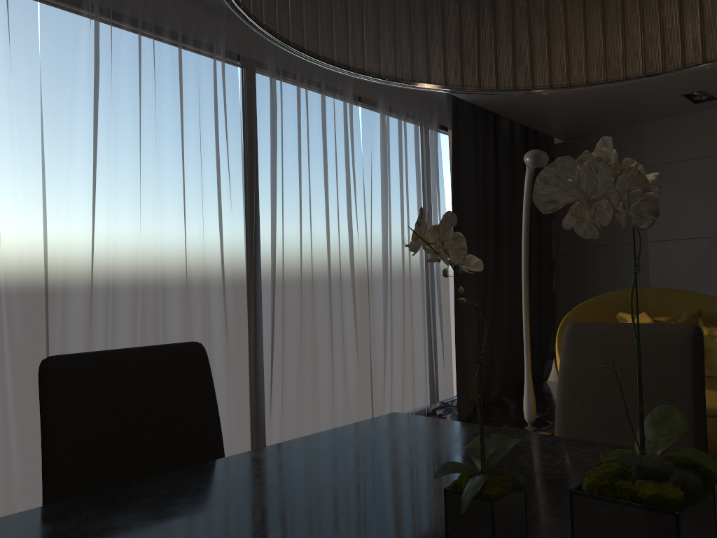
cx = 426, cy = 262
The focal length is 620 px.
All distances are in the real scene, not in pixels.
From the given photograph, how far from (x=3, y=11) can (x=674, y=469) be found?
3.12m

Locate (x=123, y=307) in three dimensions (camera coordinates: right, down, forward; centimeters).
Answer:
(-148, 22, 300)

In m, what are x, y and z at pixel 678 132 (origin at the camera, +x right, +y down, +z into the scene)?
(2.25, -1.17, 5.50)

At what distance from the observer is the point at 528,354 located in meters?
4.40

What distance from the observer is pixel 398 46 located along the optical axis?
862 millimetres

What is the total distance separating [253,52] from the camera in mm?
3739

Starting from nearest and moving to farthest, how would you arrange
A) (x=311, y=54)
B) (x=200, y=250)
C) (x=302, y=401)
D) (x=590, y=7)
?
(x=590, y=7), (x=311, y=54), (x=200, y=250), (x=302, y=401)

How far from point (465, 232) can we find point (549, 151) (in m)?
1.95

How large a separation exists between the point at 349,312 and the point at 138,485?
327 cm

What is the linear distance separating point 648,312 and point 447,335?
175 cm

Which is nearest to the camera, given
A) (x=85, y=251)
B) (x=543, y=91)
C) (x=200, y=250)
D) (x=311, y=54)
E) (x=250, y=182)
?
(x=311, y=54)

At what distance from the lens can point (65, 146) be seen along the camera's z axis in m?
2.83

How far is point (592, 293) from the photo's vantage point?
613 cm

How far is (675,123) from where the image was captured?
5515 mm

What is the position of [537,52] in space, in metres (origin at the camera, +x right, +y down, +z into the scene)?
(0.16, -0.31, 0.90)

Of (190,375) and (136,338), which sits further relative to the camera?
(136,338)

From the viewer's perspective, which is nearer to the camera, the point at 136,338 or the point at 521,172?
the point at 136,338

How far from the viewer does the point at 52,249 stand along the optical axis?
8.96 feet

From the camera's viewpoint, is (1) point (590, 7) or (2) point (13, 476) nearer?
(1) point (590, 7)

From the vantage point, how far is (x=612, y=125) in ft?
18.9

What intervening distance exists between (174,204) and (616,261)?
4153 millimetres

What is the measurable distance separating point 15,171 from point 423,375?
10.6ft

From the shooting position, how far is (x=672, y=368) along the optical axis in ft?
4.92
